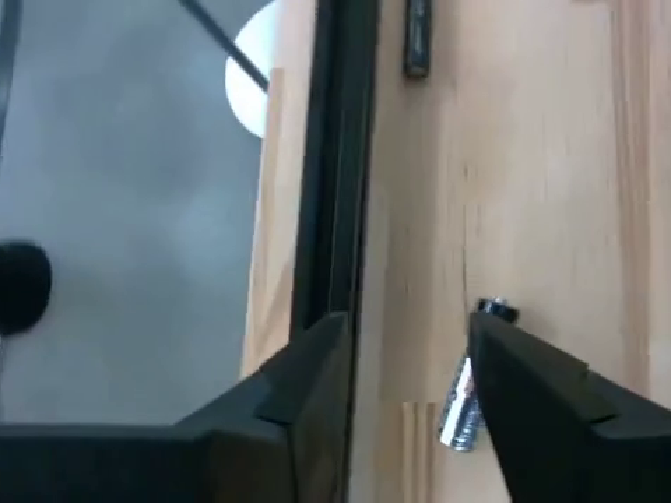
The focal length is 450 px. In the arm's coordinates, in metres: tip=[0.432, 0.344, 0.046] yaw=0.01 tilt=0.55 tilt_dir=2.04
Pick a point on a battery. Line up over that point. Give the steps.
Battery: pixel (459, 405)
Going straight down, the gripper lands at: (441, 329)
Offset right in the picture ~ 0.006 m
Offset up in the picture ~ -0.025 m
Picture right, in the arm's axes = (cos(yaw), sin(yaw)) = (cos(0.01), sin(0.01)) = (1.000, 0.010)
Picture up, in the arm's axes = (-sin(yaw), cos(yaw)) = (-0.010, 1.000)
Move = offset right * picture right + offset up * picture up = 0.006 * (1.000, 0.010) + (-0.025) * (-0.010, 1.000) = (0.006, -0.025) m
New position = tip + move = (0.432, 0.344) + (0.006, -0.025) = (0.438, 0.319) m
Distance to move = sqrt(0.006**2 + (-0.025)**2) = 0.026 m
Lined up to begin with (within 0.02 m)? 0.026 >= 0.02, so no
